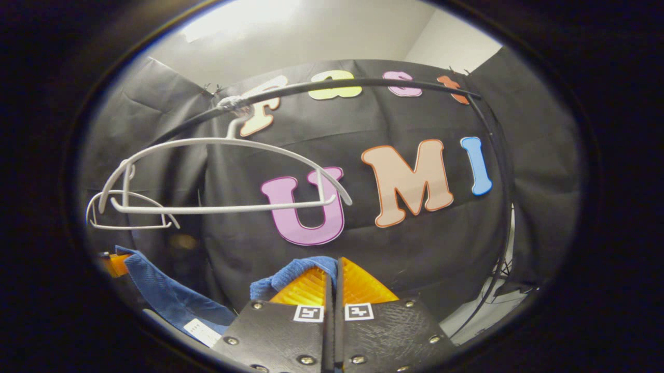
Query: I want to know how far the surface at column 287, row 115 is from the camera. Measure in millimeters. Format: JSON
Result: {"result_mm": 603}
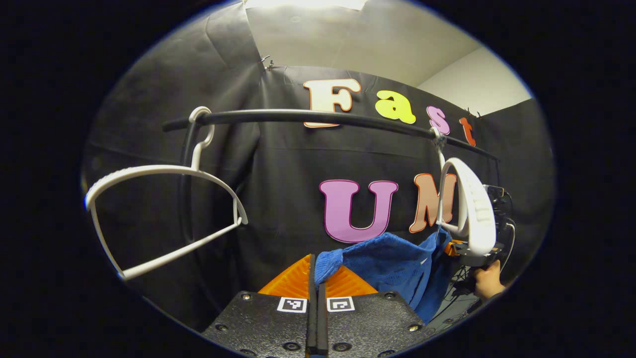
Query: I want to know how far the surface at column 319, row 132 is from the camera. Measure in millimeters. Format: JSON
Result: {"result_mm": 590}
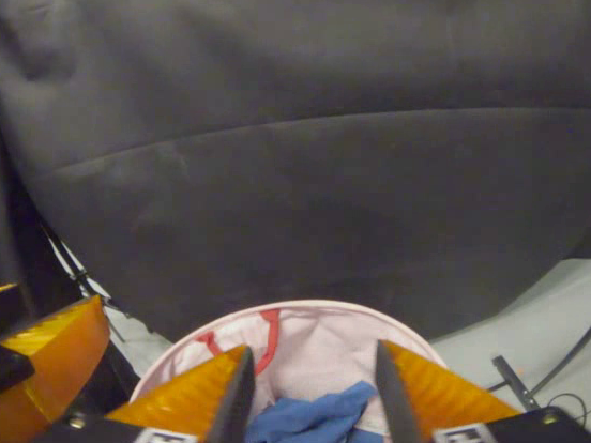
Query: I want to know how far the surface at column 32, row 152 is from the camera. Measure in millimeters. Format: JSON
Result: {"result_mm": 450}
